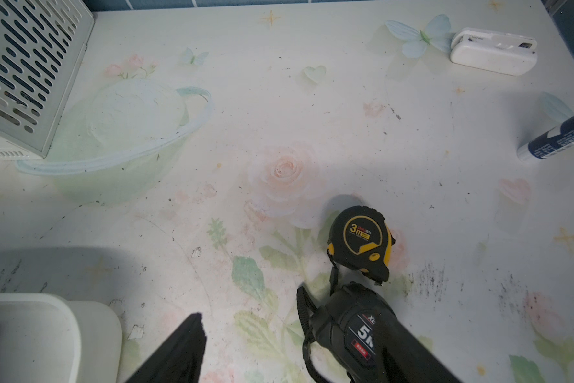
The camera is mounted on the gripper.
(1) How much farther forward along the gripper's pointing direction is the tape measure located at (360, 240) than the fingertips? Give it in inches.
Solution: 4.6 inches along the approach axis.
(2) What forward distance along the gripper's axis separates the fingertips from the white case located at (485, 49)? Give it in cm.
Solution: About 30.4 centimeters, forward only.
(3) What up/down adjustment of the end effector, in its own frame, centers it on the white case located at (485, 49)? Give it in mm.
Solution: Shift 123 millimeters up.
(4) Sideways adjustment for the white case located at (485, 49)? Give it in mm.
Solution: 285 millimeters right, roughly.
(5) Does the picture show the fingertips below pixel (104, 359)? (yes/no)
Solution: No.
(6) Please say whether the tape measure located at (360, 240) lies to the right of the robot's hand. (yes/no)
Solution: Yes
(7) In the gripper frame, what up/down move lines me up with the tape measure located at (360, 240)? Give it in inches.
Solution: You'd move 1.9 inches down.
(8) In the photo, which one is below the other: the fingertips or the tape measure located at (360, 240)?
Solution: The fingertips appear below the tape measure located at (360, 240) in the photo.
